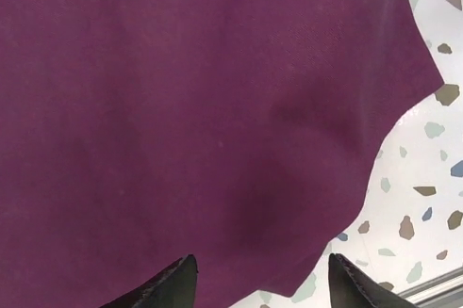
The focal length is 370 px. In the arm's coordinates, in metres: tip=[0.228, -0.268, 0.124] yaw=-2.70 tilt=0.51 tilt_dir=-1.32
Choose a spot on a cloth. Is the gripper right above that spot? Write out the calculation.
Cloth: pixel (169, 114)
Where the gripper would land: (256, 212)
Error right in the image ≈ -0.042 m
Error up in the image ≈ 0.052 m
Image right, in the arm's axes = (cos(yaw), sin(yaw)) = (cos(-2.70), sin(-2.70)) = (-0.904, -0.427)
Image up, in the arm's axes = (-sin(yaw), cos(yaw)) = (0.427, -0.904)
Move = error right · image right + error up · image up = -0.042 · (-0.904, -0.427) + 0.052 · (0.427, -0.904) = (0.060, -0.029) m
Goal = tip + move = (0.228, -0.268) + (0.060, -0.029) = (0.288, -0.297) m
Distance to move = √(0.060² + (-0.029)²) = 0.067 m
Lined up (within 0.02 m)? 0.067 ≥ 0.02, so no
